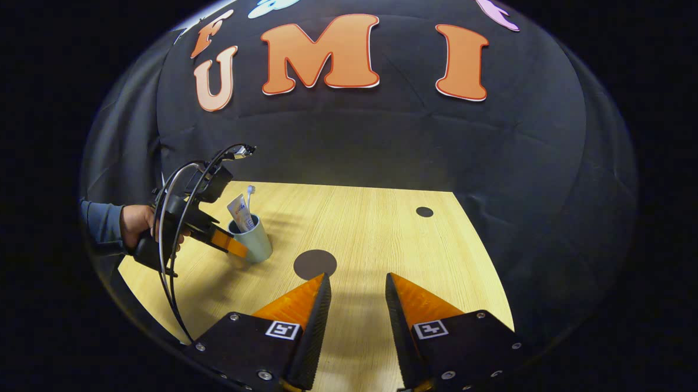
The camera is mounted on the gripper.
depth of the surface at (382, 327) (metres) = 0.212
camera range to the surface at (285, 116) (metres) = 0.473
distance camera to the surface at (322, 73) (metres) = 0.368
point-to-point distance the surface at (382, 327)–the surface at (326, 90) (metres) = 0.562
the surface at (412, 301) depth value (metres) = 0.095
